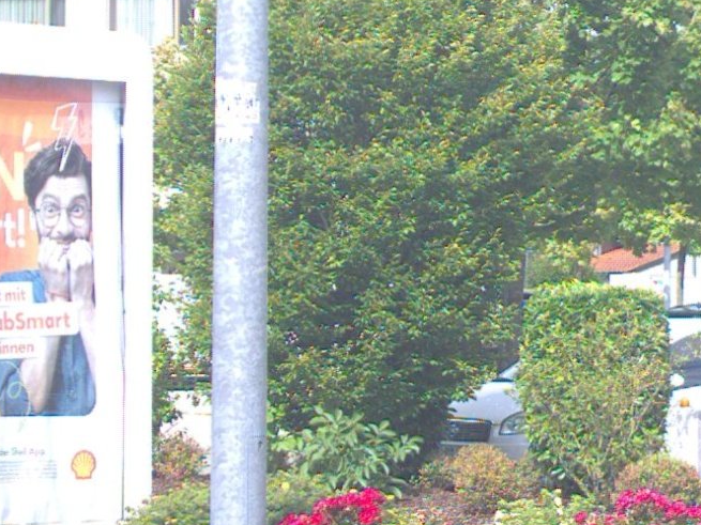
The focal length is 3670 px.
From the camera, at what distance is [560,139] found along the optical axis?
1054 inches

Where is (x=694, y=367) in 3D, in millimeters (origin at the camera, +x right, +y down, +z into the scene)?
(2384, 720, 25415)

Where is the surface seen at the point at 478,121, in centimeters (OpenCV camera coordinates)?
(93, -101, 2652)

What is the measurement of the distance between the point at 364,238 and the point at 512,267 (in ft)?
3.77

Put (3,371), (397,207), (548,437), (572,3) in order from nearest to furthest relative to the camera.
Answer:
1. (3,371)
2. (397,207)
3. (548,437)
4. (572,3)

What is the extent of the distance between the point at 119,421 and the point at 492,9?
1335cm

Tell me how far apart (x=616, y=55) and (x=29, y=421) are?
1703 cm

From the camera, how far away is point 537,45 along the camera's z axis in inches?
1054

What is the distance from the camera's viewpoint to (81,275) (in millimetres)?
13736

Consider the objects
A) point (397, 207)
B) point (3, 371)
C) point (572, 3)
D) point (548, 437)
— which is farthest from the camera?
point (572, 3)

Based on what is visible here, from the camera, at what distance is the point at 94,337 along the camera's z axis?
543 inches

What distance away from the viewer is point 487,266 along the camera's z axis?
26.5m

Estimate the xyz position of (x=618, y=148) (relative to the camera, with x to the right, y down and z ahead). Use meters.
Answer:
(2.22, -0.94, 30.41)

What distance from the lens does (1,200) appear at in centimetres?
1346

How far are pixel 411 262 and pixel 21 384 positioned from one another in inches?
516

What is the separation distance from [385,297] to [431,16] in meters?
2.18

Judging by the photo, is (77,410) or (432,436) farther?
(432,436)

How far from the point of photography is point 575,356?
26.2 m

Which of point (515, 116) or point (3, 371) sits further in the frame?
point (515, 116)

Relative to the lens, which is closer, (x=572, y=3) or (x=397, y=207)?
(x=397, y=207)

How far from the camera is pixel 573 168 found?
2731 centimetres

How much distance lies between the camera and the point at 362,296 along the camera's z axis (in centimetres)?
2673

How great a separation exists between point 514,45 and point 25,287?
1353 cm
